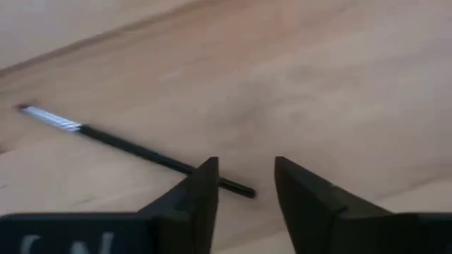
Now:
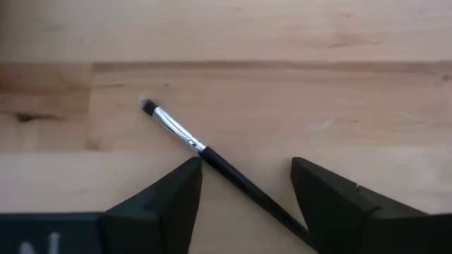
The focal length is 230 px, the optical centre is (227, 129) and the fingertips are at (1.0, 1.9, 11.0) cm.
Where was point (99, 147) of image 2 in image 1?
[5, 148]
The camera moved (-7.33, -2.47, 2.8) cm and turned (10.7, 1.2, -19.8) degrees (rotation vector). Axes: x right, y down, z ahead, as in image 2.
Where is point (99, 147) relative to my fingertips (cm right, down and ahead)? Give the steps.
Match in image 1: (5, 148)
Lens distortion: small
With the camera's turn undone = (5, 148) rotated by (-10.7, -1.2, 19.8) degrees = (-5, 112)
Shift in x = -5 - 99 = -104 px
Pixels from centre = -5 - 227 = -232 px
Depth = (focal length * move right - pixels from centre * move ahead) / shift = (230 * (-7.33) - (-232) * 2.8) / (-104) = (-1685.9 - (-649.6)) / (-104) = -1036.3 / (-104) = 10.0 cm
Right of the camera = (x - centre x) * depth / focal length = (99 - 227) * 10.0 / 230 = -5.6 cm
Down from the camera = (y - centre y) * depth / focal length = (147 - 129) * 10.0 / 230 = 0.8 cm
From the fingertips = (right, down, depth) - fingertips = (-5.6, 0.8, 10.0) - (1.0, 1.9, 11.0) = (-6.6, -1.1, -1.0) cm
Between the fingers? no
